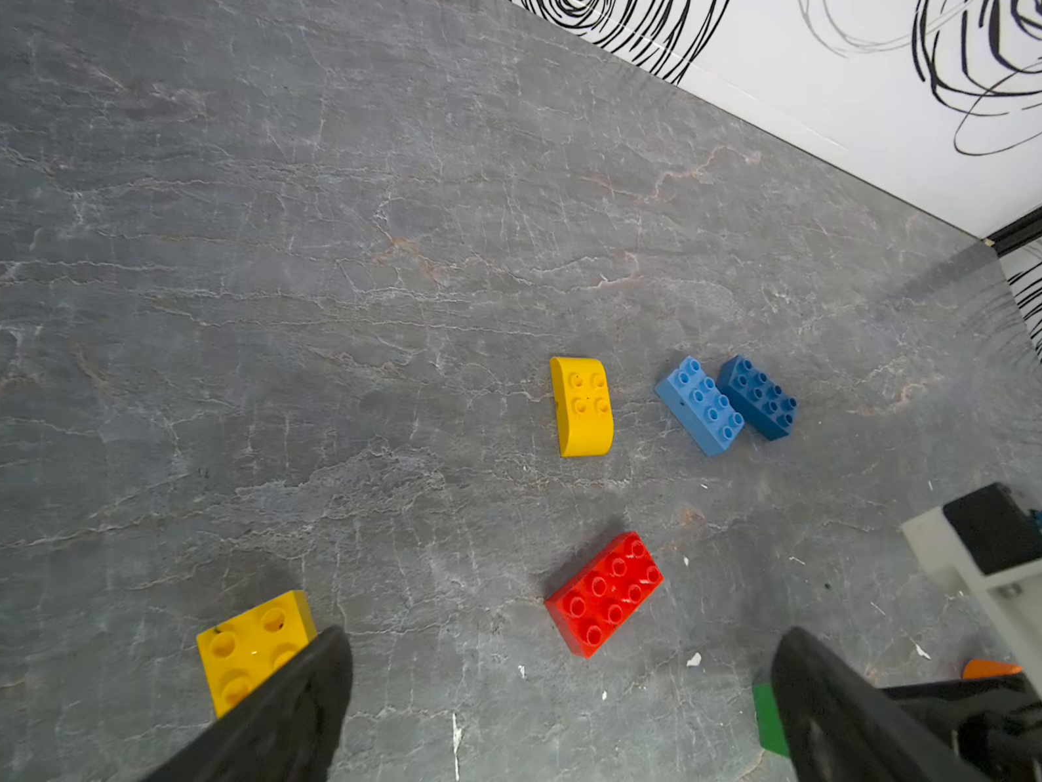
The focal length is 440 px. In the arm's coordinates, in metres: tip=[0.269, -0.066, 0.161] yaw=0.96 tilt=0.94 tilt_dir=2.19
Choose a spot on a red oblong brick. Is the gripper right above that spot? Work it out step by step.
Red oblong brick: at (606, 594)
Spot straight below the gripper: (443, 612)
Error right in the picture ≈ 0.084 m
Error up in the picture ≈ 0.007 m
Picture right, in the arm's axes = (cos(yaw), sin(yaw)) = (cos(0.96), sin(0.96)) = (0.574, 0.819)
Picture up, in the arm's axes = (-sin(yaw), cos(yaw)) = (-0.819, 0.574)
Move = error right × picture right + error up × picture up = 0.084 × (0.574, 0.819) + 0.007 × (-0.819, 0.574) = (0.042, 0.073) m
Goal = tip + move = (0.269, -0.066) + (0.042, 0.073) = (0.311, 0.007) m
Length of the move = √(0.042² + 0.073²) = 0.084 m
Lined up (within 0.02 m)? 0.084 ≥ 0.02, so no
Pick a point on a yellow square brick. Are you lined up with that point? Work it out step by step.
Yellow square brick: at (246, 642)
Spot straight below the gripper: (443, 612)
Error right in the picture ≈ -0.077 m
Error up in the picture ≈ -0.006 m
Picture right, in the arm's axes = (cos(yaw), sin(yaw)) = (cos(0.96), sin(0.96)) = (0.574, 0.819)
Picture up, in the arm's axes = (-sin(yaw), cos(yaw)) = (-0.819, 0.574)
Move = error right × picture right + error up × picture up = -0.077 × (0.574, 0.819) + (-0.006) × (-0.819, 0.574) = (-0.039, -0.067) m
Goal = tip + move = (0.269, -0.066) + (-0.039, -0.067) = (0.230, -0.133) m
Length of the move = √((-0.039)² + (-0.067)²) = 0.078 m
Lined up (within 0.02 m)? 0.078 ≥ 0.02, so no
